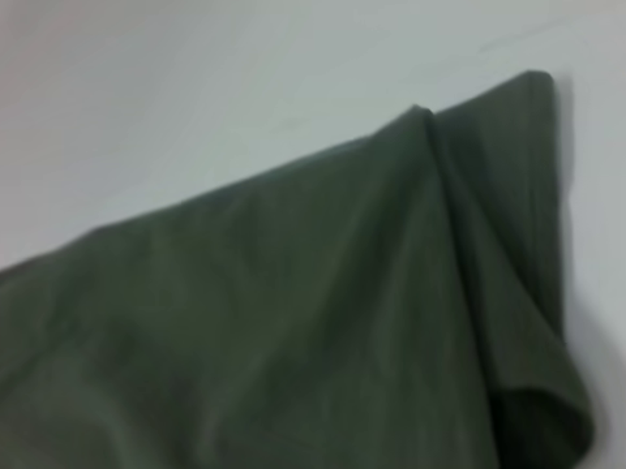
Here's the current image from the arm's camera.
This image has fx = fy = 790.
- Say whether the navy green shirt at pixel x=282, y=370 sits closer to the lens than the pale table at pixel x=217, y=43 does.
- yes
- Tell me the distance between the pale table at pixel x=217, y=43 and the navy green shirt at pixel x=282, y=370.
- 293 mm
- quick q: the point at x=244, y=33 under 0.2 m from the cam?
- no
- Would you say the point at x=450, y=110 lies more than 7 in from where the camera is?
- yes
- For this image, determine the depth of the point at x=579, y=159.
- 299 mm
